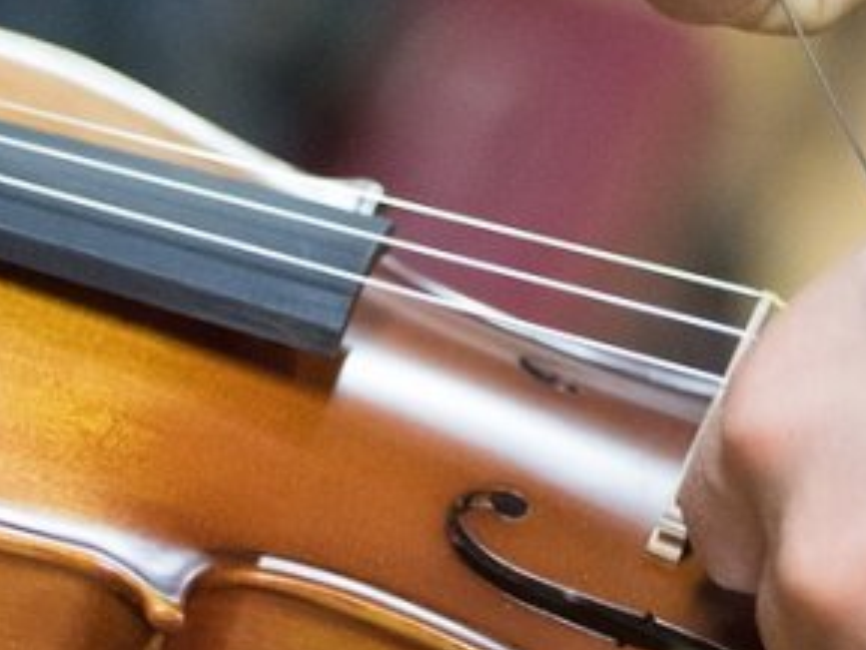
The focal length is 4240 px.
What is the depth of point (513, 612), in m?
0.516
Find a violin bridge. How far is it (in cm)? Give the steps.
Location: (705, 438)
Edge pixels: (657, 558), (762, 295)
Size in pixels = sqrt((762 - 657)**2 + (558 - 295)**2) = 283 px
True size ~ 3.5 cm
Distance = focal length * true size / size in pixels = 4240 * 3.5 / 283 = 52.4 cm
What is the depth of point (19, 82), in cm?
56.5
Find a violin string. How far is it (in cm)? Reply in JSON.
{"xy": [828, 88], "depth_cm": 54.6}
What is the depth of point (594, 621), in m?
0.515
